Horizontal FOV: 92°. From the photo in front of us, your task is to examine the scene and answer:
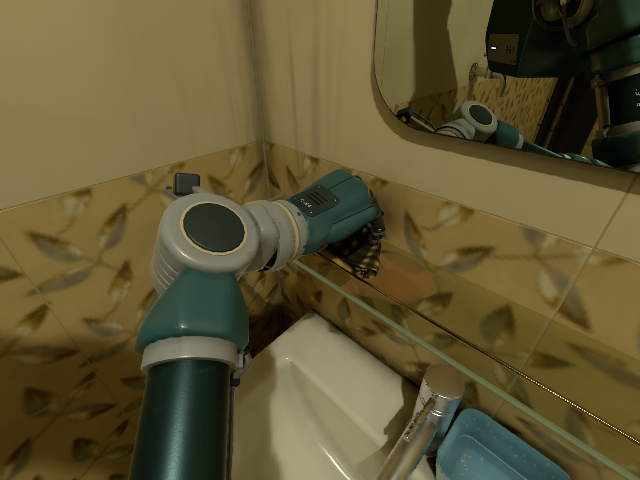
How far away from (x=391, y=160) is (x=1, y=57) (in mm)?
414

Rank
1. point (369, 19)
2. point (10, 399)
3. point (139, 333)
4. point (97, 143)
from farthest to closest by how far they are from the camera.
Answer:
point (10, 399)
point (97, 143)
point (369, 19)
point (139, 333)

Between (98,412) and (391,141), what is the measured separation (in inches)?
25.23

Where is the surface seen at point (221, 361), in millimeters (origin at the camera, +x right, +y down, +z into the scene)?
(-59, 73, 185)

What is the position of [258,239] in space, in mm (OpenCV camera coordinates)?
(-46, 0, 234)

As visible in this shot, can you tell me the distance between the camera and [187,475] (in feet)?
0.481

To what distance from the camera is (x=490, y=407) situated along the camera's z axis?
0.431 meters

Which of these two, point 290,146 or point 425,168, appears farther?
point 290,146

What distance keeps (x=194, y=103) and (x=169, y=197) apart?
0.469ft

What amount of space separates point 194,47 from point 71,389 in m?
0.540

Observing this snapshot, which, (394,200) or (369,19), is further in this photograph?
(394,200)

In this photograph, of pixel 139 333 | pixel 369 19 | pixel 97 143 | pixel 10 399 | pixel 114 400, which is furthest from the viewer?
pixel 114 400

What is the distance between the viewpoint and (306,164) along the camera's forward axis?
1.630ft

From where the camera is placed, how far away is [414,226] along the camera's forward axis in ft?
1.303

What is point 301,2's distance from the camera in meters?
0.380

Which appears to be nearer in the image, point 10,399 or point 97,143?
point 97,143

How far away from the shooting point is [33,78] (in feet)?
1.056

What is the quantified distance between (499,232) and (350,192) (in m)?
0.162

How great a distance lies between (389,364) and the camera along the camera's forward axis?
0.560 m

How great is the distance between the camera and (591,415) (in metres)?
0.213

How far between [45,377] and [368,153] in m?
0.555

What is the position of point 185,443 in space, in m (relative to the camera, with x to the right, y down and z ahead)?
(-0.066, 0.101, 0.153)

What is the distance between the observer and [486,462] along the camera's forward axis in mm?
431
